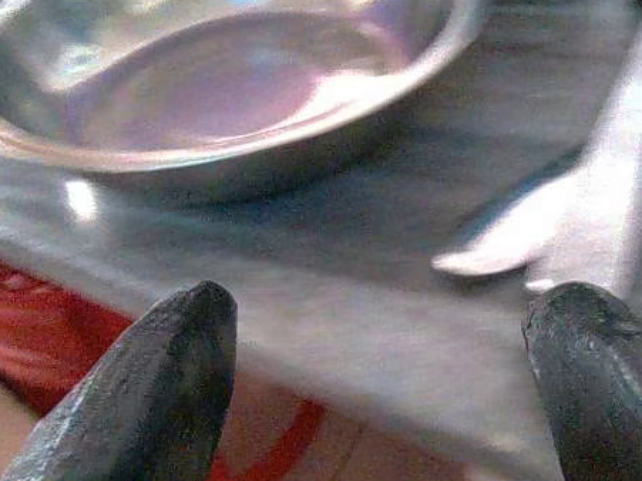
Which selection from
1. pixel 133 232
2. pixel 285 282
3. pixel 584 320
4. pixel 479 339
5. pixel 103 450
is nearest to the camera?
pixel 103 450

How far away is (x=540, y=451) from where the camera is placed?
85 millimetres

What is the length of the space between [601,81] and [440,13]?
0.047 metres

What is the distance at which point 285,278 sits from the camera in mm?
128

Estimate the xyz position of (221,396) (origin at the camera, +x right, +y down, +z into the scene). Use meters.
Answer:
(-0.018, 0.027, 0.099)

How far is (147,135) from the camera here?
0.572 feet

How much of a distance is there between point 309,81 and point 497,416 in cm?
12.2

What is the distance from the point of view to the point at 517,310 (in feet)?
0.354

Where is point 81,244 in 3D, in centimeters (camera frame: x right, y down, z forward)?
(-6.4, 0.1, 15.2)

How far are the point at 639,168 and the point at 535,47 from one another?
0.059 m

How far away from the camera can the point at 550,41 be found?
17.1cm

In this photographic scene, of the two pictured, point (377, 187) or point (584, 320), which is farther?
point (377, 187)

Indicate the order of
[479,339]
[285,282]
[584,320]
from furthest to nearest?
[285,282], [479,339], [584,320]

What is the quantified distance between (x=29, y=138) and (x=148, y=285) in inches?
1.71

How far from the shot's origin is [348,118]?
123mm

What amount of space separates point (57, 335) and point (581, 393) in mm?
486

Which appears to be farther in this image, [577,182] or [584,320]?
[577,182]

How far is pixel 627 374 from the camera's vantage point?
6.7 centimetres

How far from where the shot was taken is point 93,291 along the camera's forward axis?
14.9cm

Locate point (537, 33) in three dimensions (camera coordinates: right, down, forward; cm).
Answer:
(6.6, -6.3, 17.5)

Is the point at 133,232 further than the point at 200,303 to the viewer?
Yes

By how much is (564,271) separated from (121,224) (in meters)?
0.110

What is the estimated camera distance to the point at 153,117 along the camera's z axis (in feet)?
0.593
